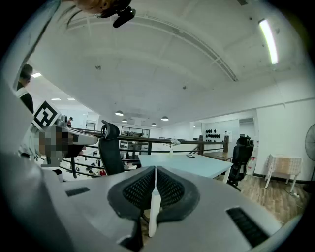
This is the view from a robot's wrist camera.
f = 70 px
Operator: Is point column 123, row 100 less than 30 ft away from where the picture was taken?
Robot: yes
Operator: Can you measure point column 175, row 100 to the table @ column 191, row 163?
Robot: 14.1 ft
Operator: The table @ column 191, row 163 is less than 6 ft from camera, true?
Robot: yes
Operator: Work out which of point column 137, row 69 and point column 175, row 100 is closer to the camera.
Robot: point column 137, row 69
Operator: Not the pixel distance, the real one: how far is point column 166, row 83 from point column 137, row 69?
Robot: 4.5 ft
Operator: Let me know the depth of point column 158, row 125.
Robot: 25.3 ft
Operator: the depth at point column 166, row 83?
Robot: 10.2 ft
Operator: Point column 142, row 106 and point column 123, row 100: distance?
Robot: 4.7 ft
